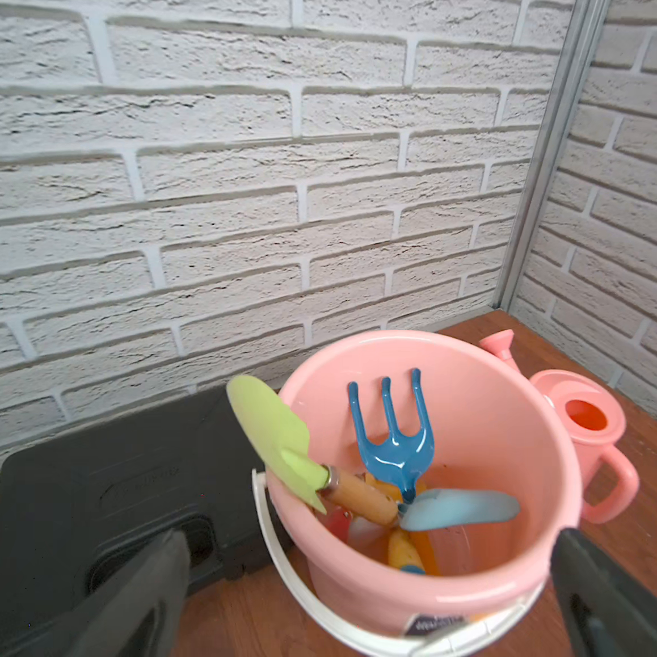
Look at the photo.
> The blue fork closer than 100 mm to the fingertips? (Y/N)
N.
